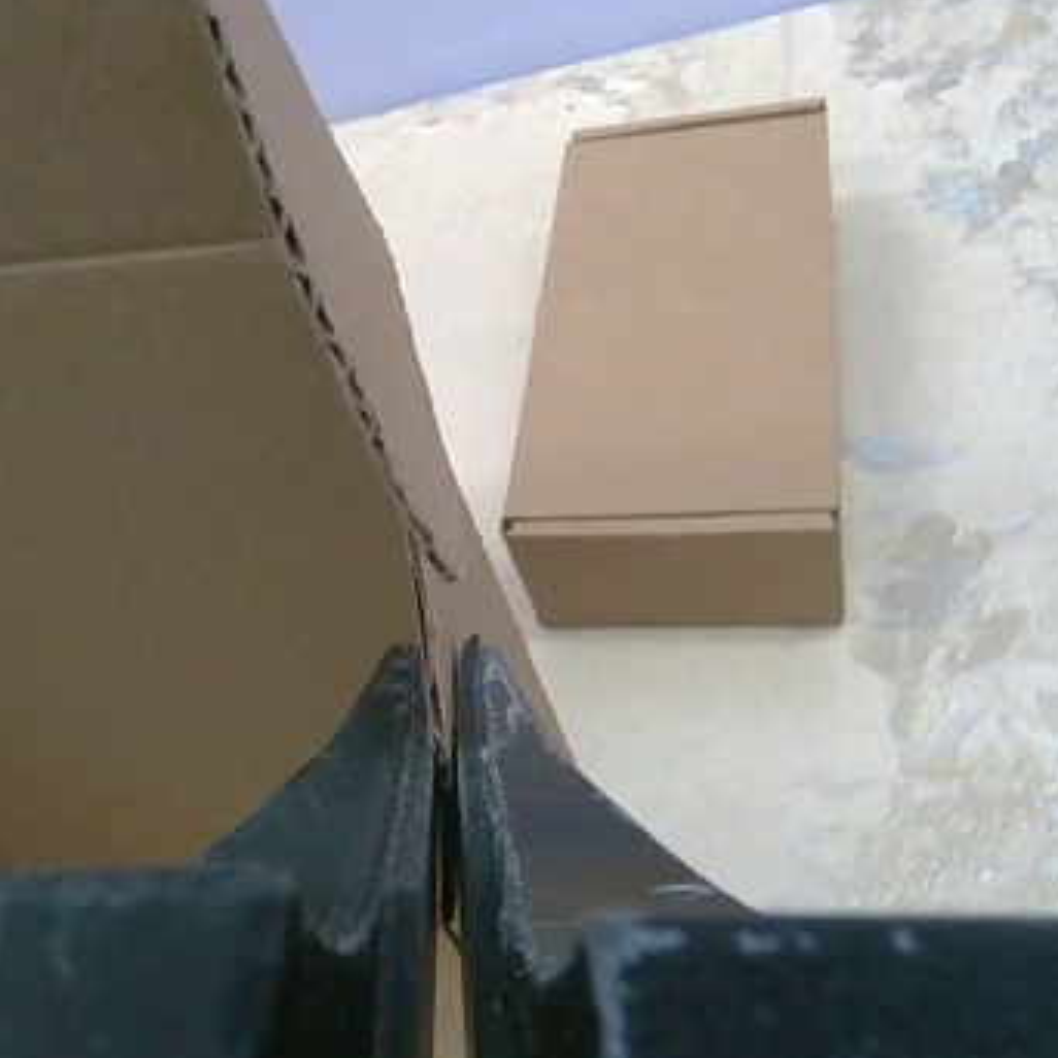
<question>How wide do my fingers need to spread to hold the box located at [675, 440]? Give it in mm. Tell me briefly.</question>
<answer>Width-wise, the box located at [675, 440] comes in at 89mm.</answer>
